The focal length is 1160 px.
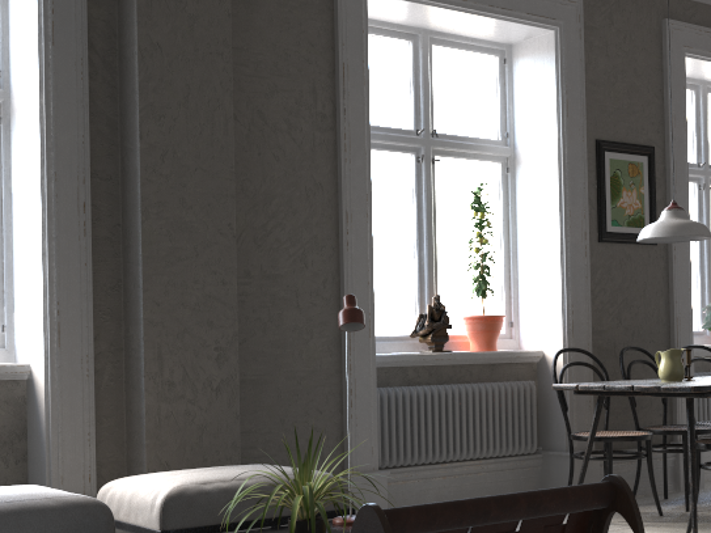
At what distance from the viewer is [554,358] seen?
641cm

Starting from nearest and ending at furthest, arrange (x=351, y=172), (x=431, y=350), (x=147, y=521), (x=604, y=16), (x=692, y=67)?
(x=147, y=521), (x=351, y=172), (x=431, y=350), (x=604, y=16), (x=692, y=67)

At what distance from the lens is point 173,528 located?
4009mm

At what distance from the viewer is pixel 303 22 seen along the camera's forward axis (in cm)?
582

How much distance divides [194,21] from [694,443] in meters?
3.02

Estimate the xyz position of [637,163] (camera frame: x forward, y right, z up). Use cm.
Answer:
(716, 173, 63)

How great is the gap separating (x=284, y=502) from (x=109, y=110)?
7.09 ft

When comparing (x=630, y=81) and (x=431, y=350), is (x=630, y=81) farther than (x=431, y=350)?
Yes

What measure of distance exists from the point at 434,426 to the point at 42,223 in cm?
244

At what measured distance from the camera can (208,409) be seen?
5127 millimetres

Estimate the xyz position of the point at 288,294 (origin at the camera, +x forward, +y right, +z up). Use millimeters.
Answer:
(5649, -324, -135)

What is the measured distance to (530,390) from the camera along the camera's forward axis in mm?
6720

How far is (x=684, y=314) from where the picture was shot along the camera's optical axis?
23.9ft

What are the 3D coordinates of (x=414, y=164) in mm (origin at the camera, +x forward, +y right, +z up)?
(6673, 338, 582)

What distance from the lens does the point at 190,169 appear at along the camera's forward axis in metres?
5.17

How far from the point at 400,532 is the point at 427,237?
5.08 m

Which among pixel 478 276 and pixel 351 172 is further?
pixel 478 276

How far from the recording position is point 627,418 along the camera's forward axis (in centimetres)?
698

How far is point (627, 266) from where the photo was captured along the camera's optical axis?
7.06 metres

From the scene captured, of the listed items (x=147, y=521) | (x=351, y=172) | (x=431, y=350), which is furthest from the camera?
(x=431, y=350)

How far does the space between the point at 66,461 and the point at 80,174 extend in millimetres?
1232

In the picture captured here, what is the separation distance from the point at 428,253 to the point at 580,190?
3.26 ft
